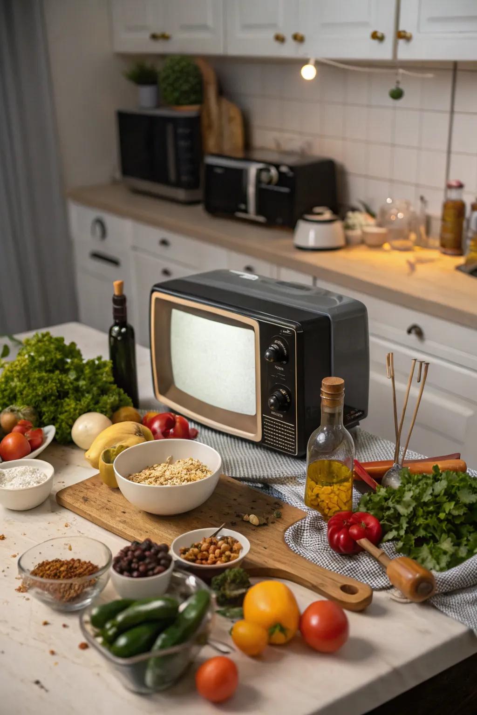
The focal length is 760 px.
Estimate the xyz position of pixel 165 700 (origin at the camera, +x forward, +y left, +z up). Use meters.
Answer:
(0.90, 0.09, -0.41)

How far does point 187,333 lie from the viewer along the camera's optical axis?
1.63m

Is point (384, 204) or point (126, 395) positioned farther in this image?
point (384, 204)

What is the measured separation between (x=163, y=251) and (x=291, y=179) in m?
0.68

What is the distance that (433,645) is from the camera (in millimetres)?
998

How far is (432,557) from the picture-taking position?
1.13 meters

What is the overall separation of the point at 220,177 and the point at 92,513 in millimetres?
2104

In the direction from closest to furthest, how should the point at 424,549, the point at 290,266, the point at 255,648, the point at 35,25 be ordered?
the point at 255,648
the point at 424,549
the point at 290,266
the point at 35,25

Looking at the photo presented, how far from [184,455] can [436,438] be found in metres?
1.13

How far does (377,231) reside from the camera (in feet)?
9.09

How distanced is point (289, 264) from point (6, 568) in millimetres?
1746

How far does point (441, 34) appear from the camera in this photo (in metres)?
2.29

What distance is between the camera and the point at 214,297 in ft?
5.05

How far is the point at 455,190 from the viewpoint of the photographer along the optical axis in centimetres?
264

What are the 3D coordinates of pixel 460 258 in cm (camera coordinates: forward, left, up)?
(263, -77, 34)

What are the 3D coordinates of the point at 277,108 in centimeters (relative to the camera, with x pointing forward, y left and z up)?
(343, -17, 112)

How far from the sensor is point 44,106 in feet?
11.6

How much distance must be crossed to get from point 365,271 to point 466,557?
149cm

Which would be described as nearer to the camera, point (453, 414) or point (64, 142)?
point (453, 414)

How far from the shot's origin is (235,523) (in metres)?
1.25

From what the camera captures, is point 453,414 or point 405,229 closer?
point 453,414

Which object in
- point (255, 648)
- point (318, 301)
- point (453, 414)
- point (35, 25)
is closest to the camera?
point (255, 648)

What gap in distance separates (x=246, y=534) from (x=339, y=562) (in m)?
0.16
